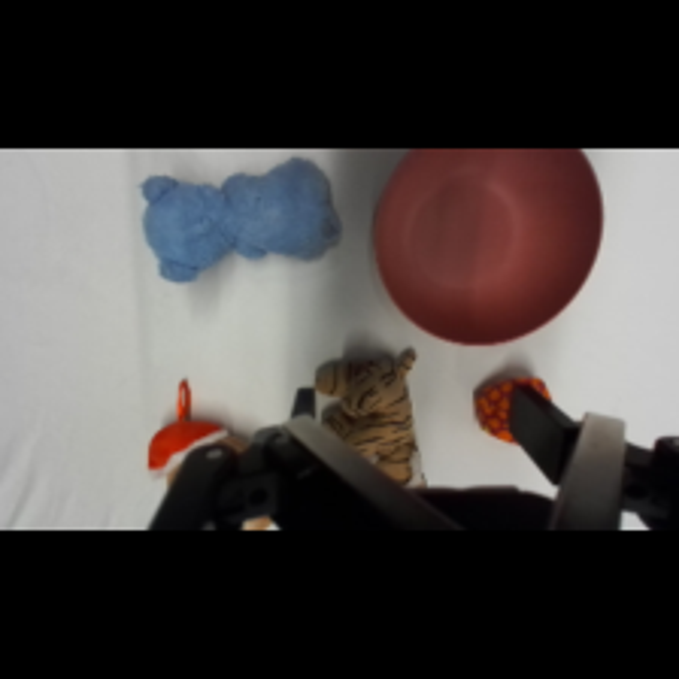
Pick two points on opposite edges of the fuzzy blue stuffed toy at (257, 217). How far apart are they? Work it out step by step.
Physical size ≈ 14.3 cm
Edges: (146, 232), (332, 208)
Size in pixels = √((332 - 146)² + (232 - 208)²) = 188 px
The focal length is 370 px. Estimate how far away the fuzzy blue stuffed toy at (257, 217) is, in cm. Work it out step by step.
Depth = focal length × physical size / size in pixels = 370 × 14.3 / 188 = 28.1 cm
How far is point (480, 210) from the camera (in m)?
0.33
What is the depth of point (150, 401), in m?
0.38
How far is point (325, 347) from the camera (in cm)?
36.2
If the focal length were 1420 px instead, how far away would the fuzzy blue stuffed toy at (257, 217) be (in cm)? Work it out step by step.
Depth = focal length × physical size / size in pixels = 1420 × 14.3 / 188 = 108.0 cm
